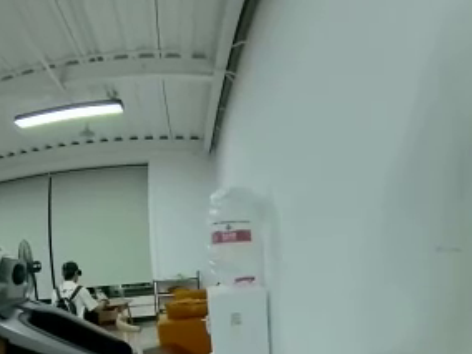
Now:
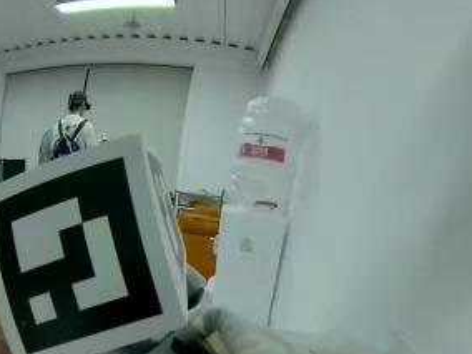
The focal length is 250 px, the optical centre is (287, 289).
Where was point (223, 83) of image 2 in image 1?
[177, 174]
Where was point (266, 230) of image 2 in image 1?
[250, 301]
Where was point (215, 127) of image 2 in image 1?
[178, 214]
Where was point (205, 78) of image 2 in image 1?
[160, 172]
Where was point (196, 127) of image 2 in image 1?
[161, 217]
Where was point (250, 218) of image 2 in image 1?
[233, 295]
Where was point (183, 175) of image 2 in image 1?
[157, 265]
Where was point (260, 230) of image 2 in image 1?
[245, 303]
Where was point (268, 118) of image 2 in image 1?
[230, 207]
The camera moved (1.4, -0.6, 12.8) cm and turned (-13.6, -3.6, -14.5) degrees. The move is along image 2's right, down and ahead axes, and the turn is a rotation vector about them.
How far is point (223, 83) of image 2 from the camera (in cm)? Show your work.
Same point in image 1: (177, 174)
Lens distortion: too large to triangulate
Depth ≈ 315.7 cm
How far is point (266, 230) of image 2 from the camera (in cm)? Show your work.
Same point in image 1: (250, 301)
Lens distortion: small
With the camera's turn undone = (250, 301) rotated by (13.6, 3.6, 14.5) degrees = (271, 234)
Disparity in x = 271 − 266 = 5 px, too small to triangulate
Depth ≈ 108.8 cm
